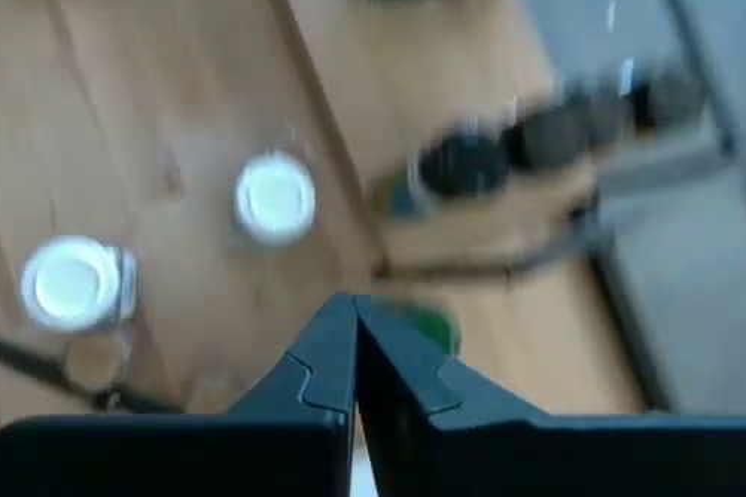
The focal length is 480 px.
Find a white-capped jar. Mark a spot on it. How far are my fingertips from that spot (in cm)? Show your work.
Where the fingertips would meet: pixel (354, 311), depth ≈ 10.9 cm
White-capped jar: pixel (79, 276), depth ≈ 23.7 cm
Forward = object depth - fingertip depth = 23.7 - 10.9 = 12.8 cm
Right of the fingertips ≈ -12.3 cm
Down from the fingertips ≈ 0.5 cm
Straight-line distance = √(forward² + right² + down²) = √(12.8² + (-12.3)² + 0.5²) = 17.8 cm
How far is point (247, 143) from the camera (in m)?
0.376
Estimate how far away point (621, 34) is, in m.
1.531
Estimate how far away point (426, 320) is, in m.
0.282
